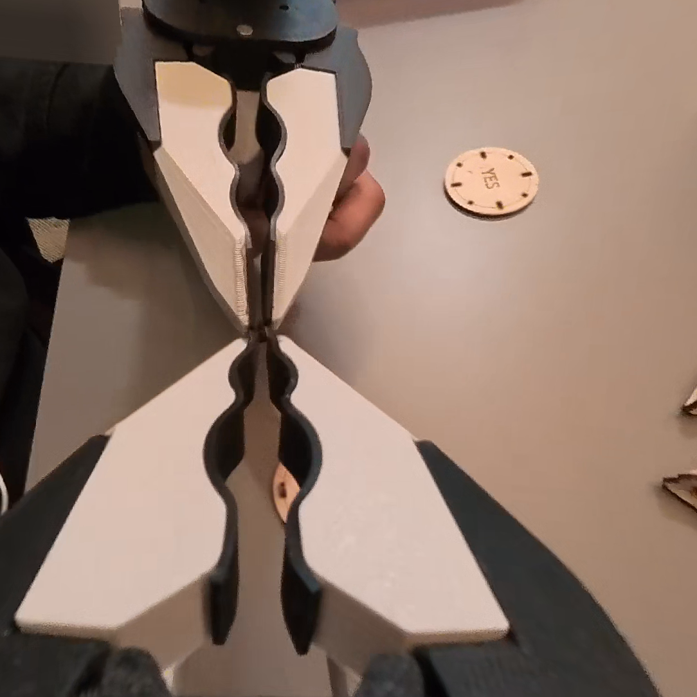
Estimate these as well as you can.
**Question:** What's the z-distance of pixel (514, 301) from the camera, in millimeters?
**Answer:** 299 millimeters

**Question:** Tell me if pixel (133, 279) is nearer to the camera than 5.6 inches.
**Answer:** No

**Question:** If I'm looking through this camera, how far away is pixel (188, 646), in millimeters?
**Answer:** 66 millimeters

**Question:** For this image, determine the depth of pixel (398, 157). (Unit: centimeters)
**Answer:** 35.1 centimeters

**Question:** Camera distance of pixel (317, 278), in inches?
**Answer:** 12.1 inches

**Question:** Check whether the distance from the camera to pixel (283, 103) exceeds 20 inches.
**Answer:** No

